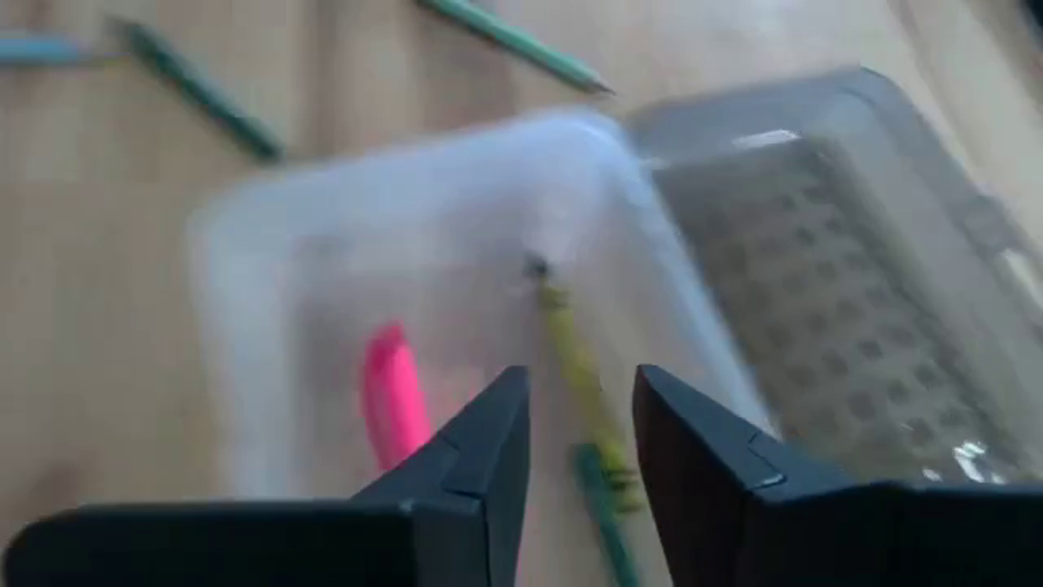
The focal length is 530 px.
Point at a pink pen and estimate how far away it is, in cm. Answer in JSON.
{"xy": [388, 414], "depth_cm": 15.9}
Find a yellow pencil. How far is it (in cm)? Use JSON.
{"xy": [574, 379], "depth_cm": 18.2}
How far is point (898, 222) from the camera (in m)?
0.230
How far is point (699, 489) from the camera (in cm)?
7.1
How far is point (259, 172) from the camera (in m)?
0.196
